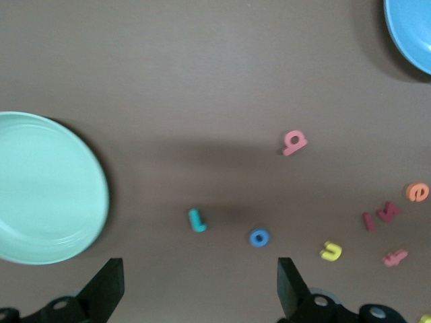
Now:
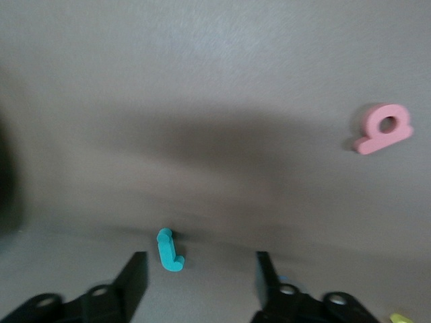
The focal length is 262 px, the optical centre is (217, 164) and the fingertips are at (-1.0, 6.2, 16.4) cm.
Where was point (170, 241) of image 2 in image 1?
[197, 215]
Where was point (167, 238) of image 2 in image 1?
[196, 212]
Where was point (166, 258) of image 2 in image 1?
[195, 224]
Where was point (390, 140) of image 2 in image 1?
[297, 147]
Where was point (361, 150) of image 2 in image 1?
[284, 154]
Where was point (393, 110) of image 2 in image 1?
[296, 132]
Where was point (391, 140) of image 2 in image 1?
[297, 147]
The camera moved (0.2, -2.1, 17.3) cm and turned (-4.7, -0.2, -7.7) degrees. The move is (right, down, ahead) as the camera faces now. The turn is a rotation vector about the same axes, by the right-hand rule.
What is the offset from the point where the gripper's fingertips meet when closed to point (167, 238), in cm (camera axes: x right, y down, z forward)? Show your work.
Match in image 1: (196, 212)
Lens distortion: small
With the camera's turn undone = (196, 212) rotated by (4.7, 0.2, 7.7) degrees = (192, 187)
Shift in y = 187 - 238 = -51 px
Pixels from centre = 187 - 164 = 23 px
Depth = (focal length * move down - pixels from centre * move ahead) / shift = (262 * (-2.1) - 23 * 17.3) / (-51) = (-550.2 - 397.9) / (-51) = -948.1 / (-51) = 18.6 cm
Right of the camera = (x - centre x) * depth / focal length = (167 - 217) * 18.6 / 262 = -3.5 cm
Down from the camera = (y - centre y) * depth / focal length = (238 - 164) * 18.6 / 262 = 5.3 cm
From the fingertips = (right, down, depth) - fingertips = (-3.5, 5.3, 18.6) - (-1.0, 6.2, 16.4) = (-2.5, -0.9, 2.2) cm
If I closed now, would that point be between the fingertips? no
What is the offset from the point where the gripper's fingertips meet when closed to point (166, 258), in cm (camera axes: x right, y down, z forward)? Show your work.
Match in image 1: (195, 224)
Lens distortion: small
With the camera's turn undone = (195, 224) rotated by (4.7, 0.2, 7.7) degrees = (190, 198)
Shift in y = 198 - 258 = -60 px
Pixels from centre = 198 - 164 = 34 px
Depth = (focal length * move down - pixels from centre * move ahead) / shift = (262 * (-2.1) - 34 * 17.3) / (-60) = (-550.2 - 588.2) / (-60) = -1138.4 / (-60) = 19.0 cm
Right of the camera = (x - centre x) * depth / focal length = (166 - 217) * 19.0 / 262 = -3.7 cm
Down from the camera = (y - centre y) * depth / focal length = (258 - 164) * 19.0 / 262 = 6.8 cm
From the fingertips = (right, down, depth) - fingertips = (-3.7, 6.8, 19.0) - (-1.0, 6.2, 16.4) = (-2.7, 0.6, 2.6) cm
If I closed now, would that point be between the fingertips? no
